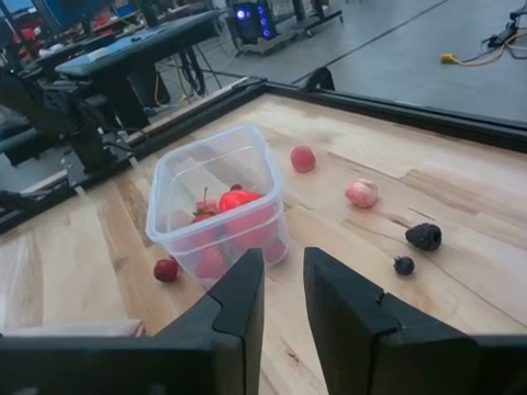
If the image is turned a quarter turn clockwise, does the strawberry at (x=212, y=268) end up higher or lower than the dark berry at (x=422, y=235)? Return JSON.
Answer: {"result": "higher"}
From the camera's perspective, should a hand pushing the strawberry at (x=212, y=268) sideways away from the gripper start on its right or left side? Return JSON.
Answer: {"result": "right"}
